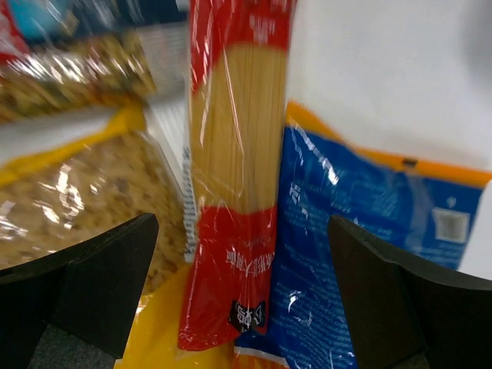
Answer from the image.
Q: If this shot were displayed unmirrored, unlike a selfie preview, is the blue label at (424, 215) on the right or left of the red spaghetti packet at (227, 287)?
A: Right.
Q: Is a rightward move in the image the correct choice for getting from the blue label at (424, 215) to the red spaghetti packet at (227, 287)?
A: No.
